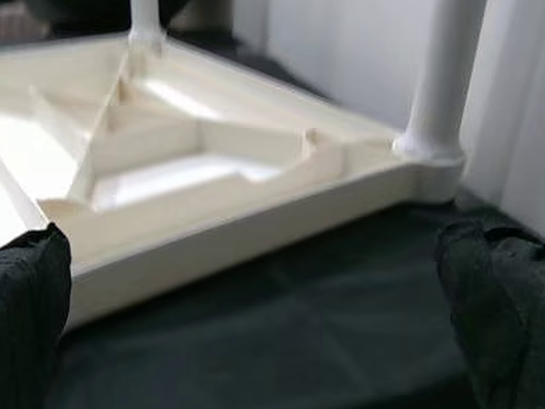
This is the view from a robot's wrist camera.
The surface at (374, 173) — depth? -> That's 397 mm.
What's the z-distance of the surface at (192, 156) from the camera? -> Estimated at 486 mm.
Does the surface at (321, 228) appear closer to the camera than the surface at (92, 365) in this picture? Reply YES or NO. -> NO.
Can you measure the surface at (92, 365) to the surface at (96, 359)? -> It comes to 4 mm.
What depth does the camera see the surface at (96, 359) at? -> 277 mm from the camera.
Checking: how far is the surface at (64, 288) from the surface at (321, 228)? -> 288 mm
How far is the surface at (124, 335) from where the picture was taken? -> The depth is 293 mm.
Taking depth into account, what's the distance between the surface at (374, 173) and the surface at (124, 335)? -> Somewhere around 201 mm.
